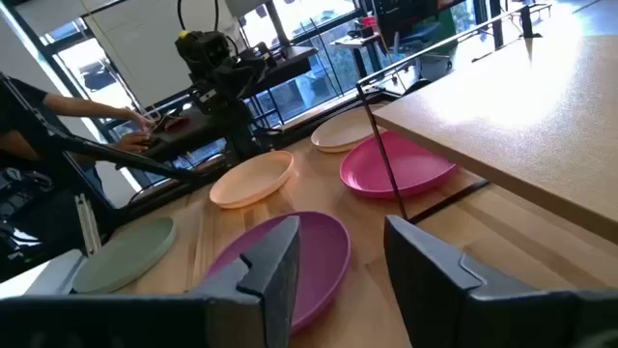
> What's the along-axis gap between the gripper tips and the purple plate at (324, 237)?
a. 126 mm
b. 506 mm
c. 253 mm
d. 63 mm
c
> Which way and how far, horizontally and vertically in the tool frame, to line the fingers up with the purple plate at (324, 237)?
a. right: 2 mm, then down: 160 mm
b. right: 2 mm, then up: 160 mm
a
